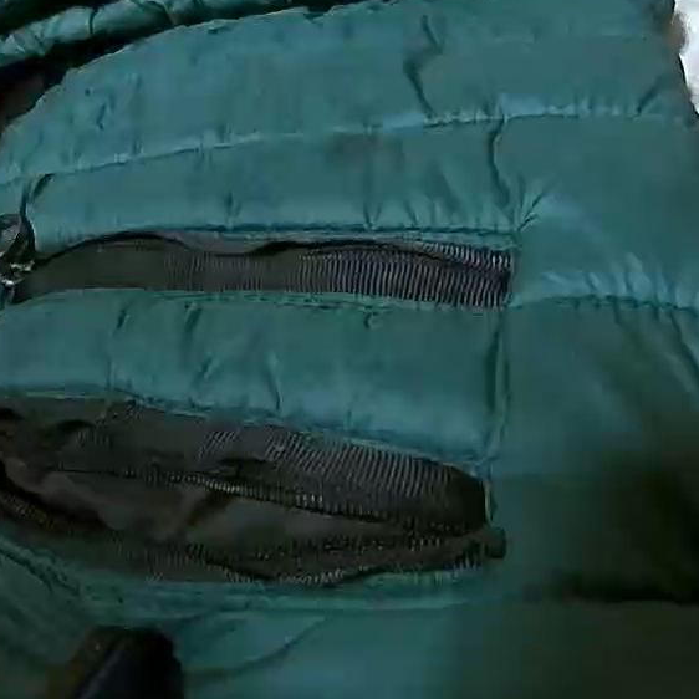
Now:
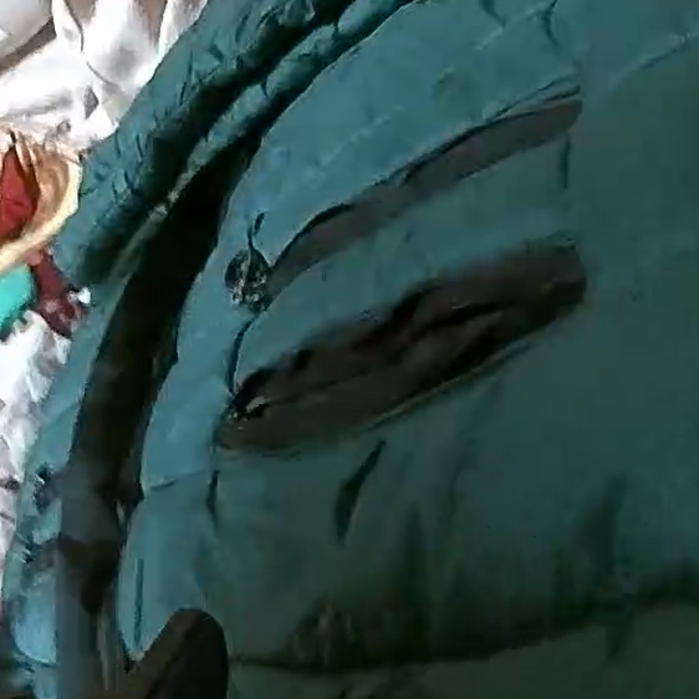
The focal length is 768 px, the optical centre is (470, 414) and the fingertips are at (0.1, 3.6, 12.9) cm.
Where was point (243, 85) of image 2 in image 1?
[73, 2]
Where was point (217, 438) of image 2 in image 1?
out of view
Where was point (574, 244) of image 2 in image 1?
[483, 481]
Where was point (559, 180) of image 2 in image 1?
[482, 380]
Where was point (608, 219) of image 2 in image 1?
[537, 474]
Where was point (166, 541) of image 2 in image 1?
out of view
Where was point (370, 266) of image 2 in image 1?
[188, 346]
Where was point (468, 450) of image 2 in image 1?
[291, 695]
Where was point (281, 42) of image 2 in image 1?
out of view
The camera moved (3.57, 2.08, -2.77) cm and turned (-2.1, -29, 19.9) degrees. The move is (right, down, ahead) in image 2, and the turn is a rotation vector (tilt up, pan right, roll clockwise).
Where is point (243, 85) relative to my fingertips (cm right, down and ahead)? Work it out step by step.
Same point in image 1: (73, 2)
Lens distortion: too large to triangulate
Depth ≈ 30.1 cm
Right of the camera ≈ -9.9 cm
Down from the camera ≈ -14.3 cm
From the fingertips = (right, down, depth) - fingertips = (-9.9, -14.3, 30.1) - (0.1, 3.6, 12.9) = (-10.0, -17.9, 17.2) cm
Would the fingertips close on that exact spot? no
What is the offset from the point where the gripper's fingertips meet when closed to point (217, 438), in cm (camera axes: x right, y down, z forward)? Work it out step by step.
Same point in image 1: out of view, so can't triangulate
Depth ≈ 18.7 cm
Right of the camera ≈ -6.4 cm
Down from the camera ≈ 0.6 cm
From the fingertips = (right, down, depth) - fingertips = (-6.4, 0.6, 18.7) - (0.1, 3.6, 12.9) = (-6.5, -3.0, 5.8) cm
Would the fingertips close on that exact spot? no
